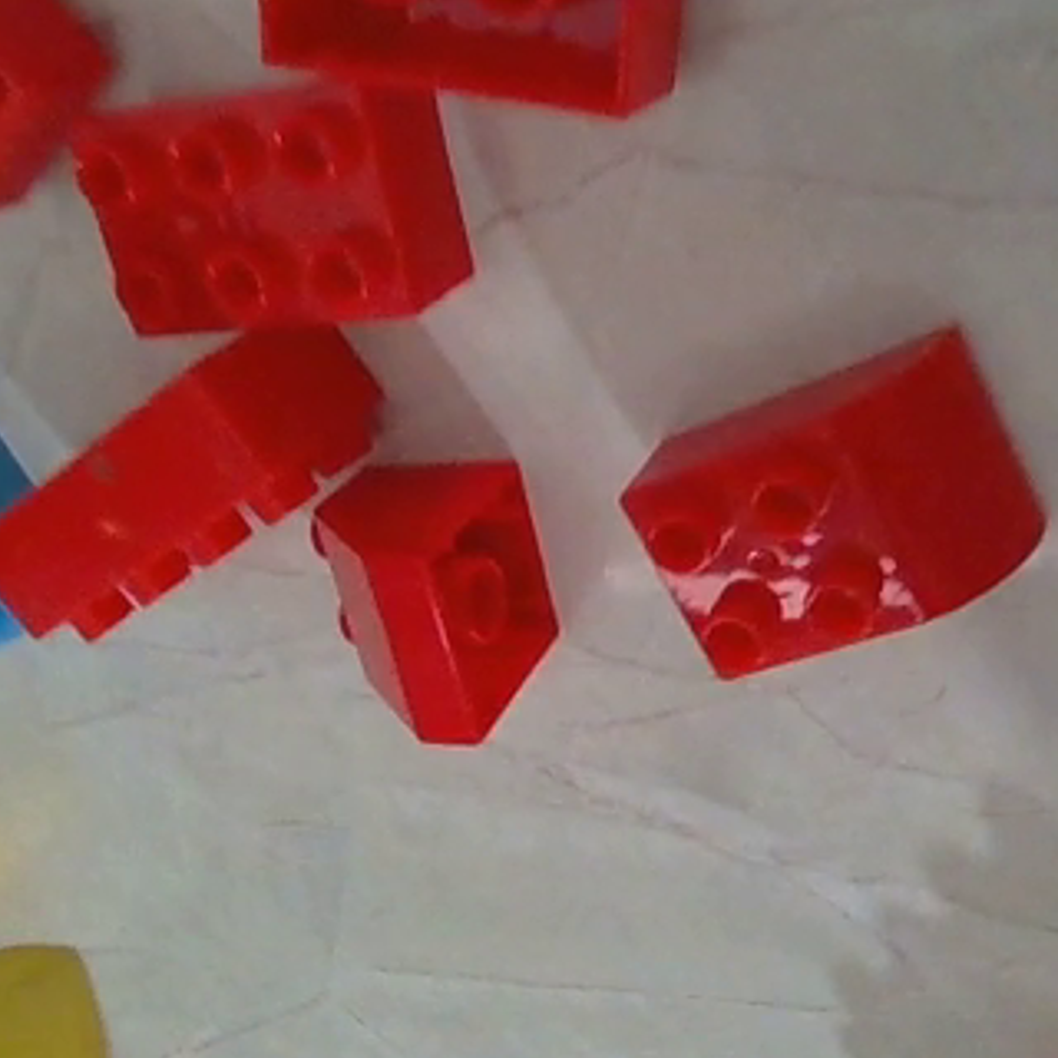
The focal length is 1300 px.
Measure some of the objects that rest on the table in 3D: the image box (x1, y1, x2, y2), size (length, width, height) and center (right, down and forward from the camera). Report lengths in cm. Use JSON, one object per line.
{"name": "red toy brick", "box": [622, 327, 1045, 678], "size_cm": [4.6, 3.3, 2.3], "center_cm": [4.1, -0.4, 17.2]}
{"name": "red toy brick", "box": [314, 463, 559, 744], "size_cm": [3.4, 2.6, 3.1], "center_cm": [-1.4, 0.9, 20.1]}

